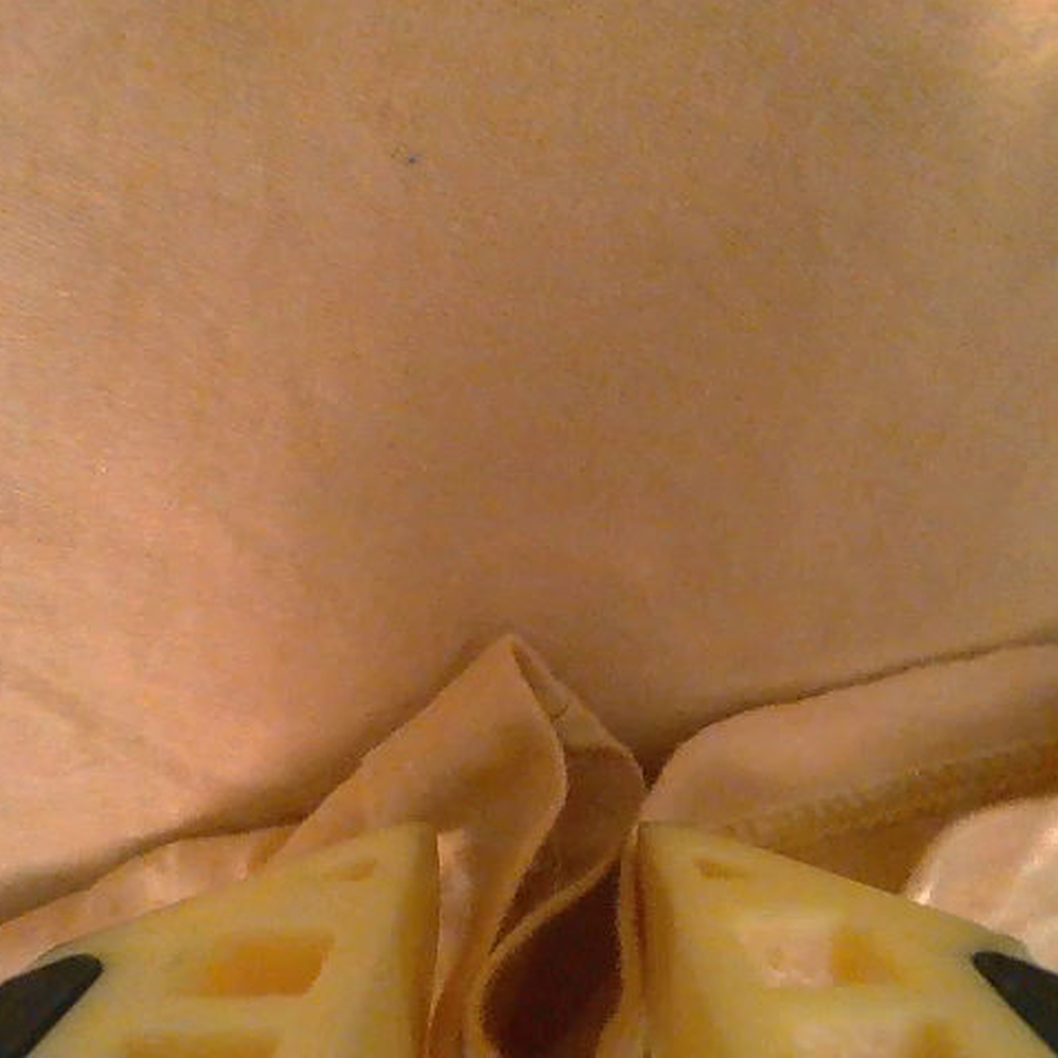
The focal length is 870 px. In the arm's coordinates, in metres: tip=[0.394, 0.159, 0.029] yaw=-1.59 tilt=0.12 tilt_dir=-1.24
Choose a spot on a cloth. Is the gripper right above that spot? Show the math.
Cloth: pixel (756, 352)
Going straight down, the gripper lands at: (525, 787)
Gap right in the image ≈ 0.026 m
Gap up in the image ≈ 0.051 m
Image right, in the arm's axes = (cos(yaw), sin(yaw)) = (cos(-1.59), sin(-1.59)) = (-0.019, -1.000)
Image up, in the arm's axes = (-sin(yaw), cos(yaw)) = (1.000, -0.019)
Move = gap right × image right + gap up × image up = 0.026 × (-0.019, -1.000) + 0.051 × (1.000, -0.019) = (0.051, -0.027) m
Target = tip + move = (0.394, 0.159) + (0.051, -0.027) = (0.445, 0.132) m
Distance to move = √(0.051² + (-0.027)²) = 0.058 m
Lined up (within 0.02 m)? 0.058 ≥ 0.02, so no
